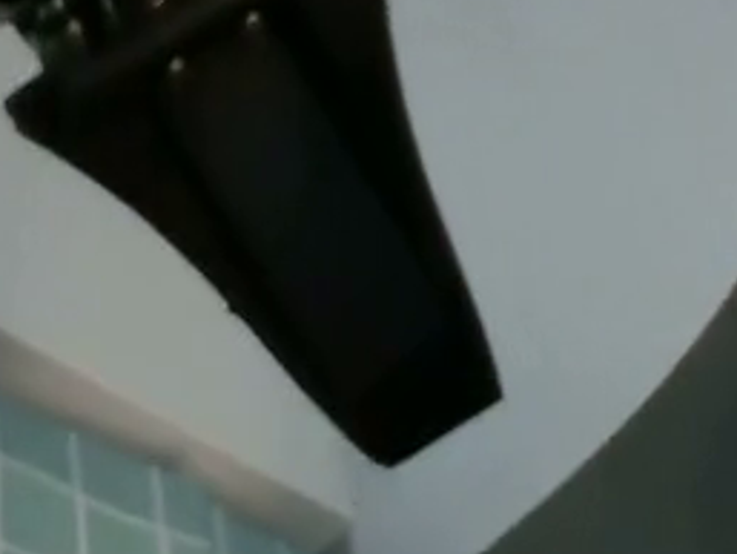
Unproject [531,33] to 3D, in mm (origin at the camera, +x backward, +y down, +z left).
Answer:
(-825, -115, -77)

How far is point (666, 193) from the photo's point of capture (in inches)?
32.74

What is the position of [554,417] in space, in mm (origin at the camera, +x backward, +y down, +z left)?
(-867, 71, -94)

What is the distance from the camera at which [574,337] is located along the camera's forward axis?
856mm

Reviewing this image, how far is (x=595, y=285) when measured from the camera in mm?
849

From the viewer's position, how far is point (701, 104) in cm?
81.8

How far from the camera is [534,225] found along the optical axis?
0.846 m

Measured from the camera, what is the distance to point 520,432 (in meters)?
0.870

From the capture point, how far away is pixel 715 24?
2.649ft

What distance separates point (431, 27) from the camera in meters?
0.832

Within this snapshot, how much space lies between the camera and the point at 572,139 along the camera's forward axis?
834 millimetres

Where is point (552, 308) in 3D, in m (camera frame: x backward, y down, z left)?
(-0.854, 0.016, -0.091)
